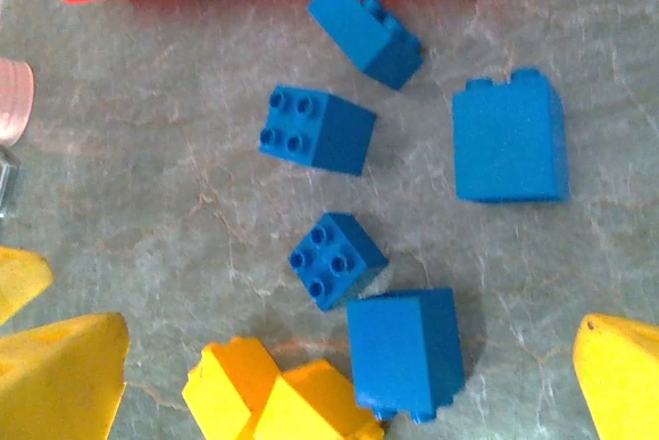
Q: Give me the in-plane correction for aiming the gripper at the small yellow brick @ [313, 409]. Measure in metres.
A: left: 0.015 / down: 0.089
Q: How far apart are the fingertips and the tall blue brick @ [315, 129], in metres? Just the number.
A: 0.104
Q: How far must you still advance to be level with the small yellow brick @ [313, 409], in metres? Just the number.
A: 0.046
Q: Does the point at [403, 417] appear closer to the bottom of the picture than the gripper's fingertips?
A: yes
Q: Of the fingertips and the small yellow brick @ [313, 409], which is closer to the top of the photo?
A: the fingertips
